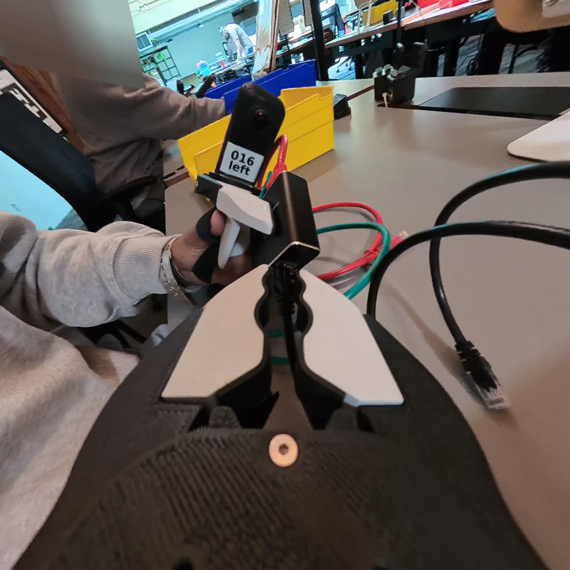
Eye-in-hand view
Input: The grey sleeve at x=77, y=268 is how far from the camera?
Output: 28.4 centimeters
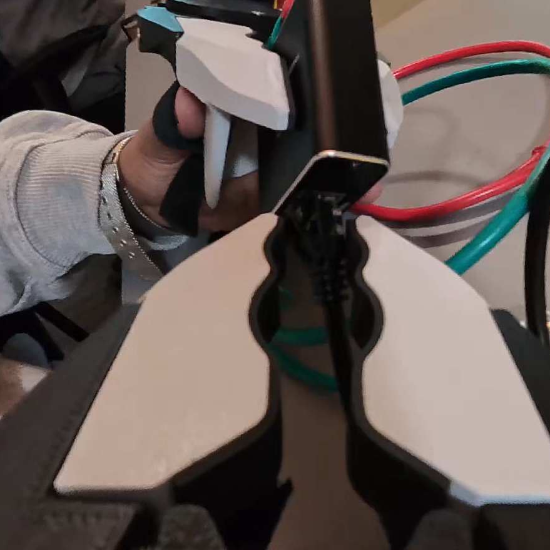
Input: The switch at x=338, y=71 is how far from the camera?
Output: 12.6 centimeters
